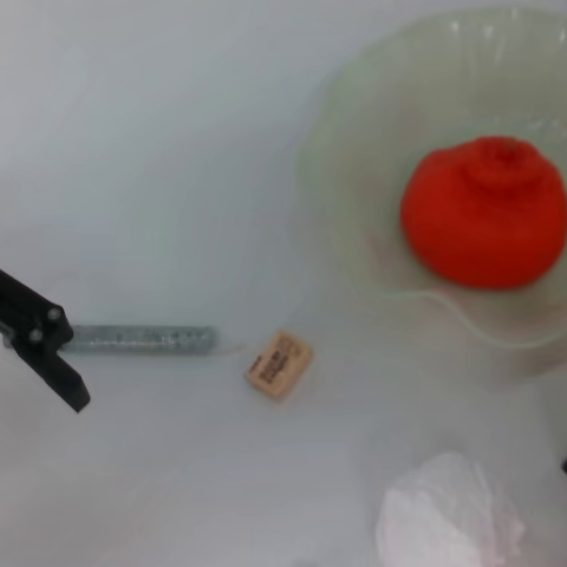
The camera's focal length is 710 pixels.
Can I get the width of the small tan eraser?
0.024 m
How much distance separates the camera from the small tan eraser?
0.368 m
